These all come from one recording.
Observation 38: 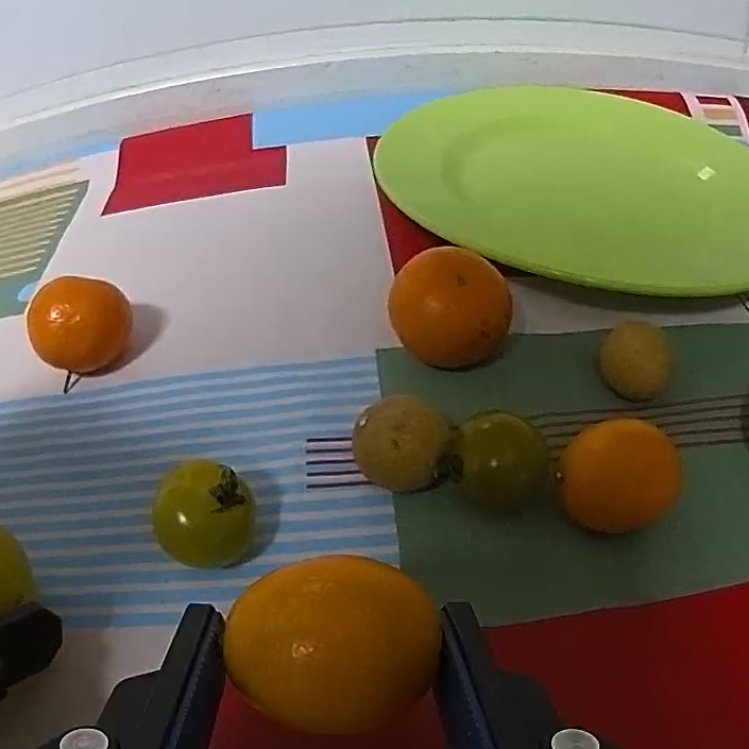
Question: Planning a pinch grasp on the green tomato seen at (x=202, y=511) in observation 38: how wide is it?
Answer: roughly 1.1 in

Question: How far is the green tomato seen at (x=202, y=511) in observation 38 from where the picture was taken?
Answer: roughly 6.5 in

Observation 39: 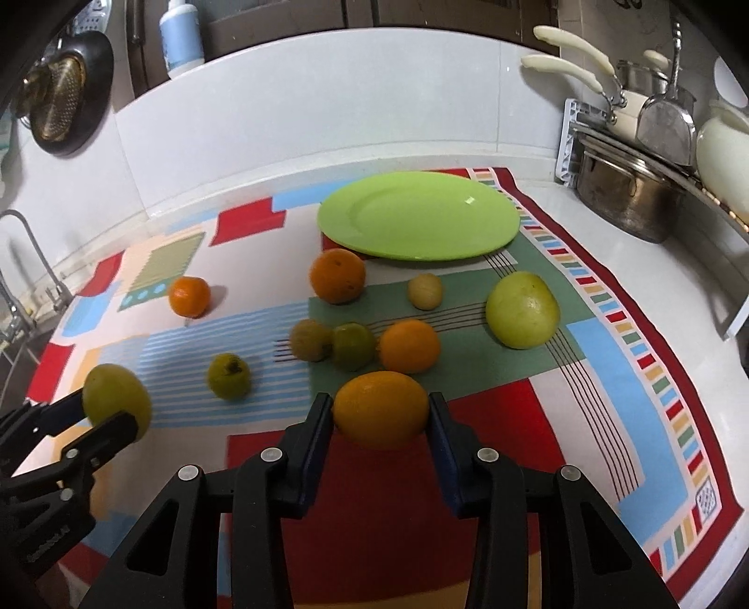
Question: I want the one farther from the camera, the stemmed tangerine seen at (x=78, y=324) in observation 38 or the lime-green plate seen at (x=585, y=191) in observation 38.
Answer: the lime-green plate

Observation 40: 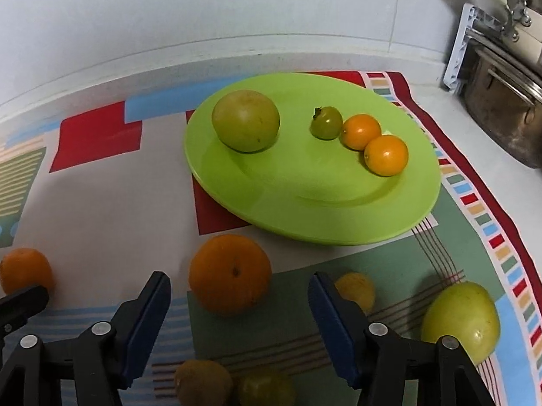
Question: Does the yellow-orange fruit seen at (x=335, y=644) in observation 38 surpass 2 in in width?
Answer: nope

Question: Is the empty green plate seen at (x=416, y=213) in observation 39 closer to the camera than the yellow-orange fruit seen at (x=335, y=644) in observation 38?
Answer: nope

